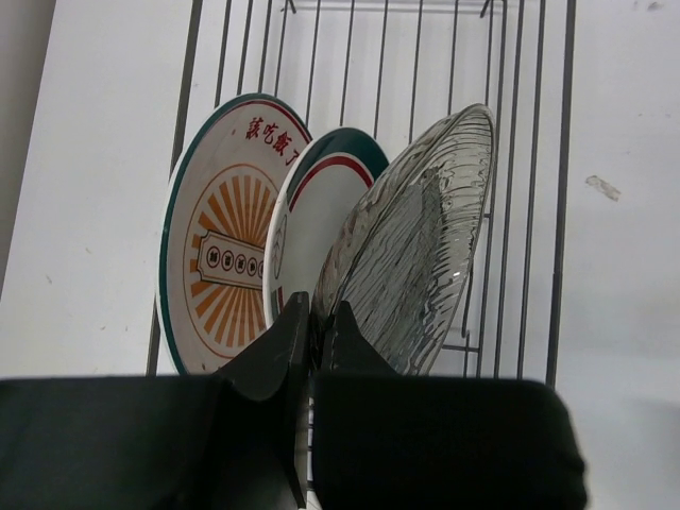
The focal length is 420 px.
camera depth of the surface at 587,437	0.341 m
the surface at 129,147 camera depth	0.402 m
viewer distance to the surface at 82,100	0.411 m
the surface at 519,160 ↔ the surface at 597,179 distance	0.068 m
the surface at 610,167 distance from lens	0.356 m
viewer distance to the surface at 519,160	0.365 m
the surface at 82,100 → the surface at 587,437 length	0.556 m
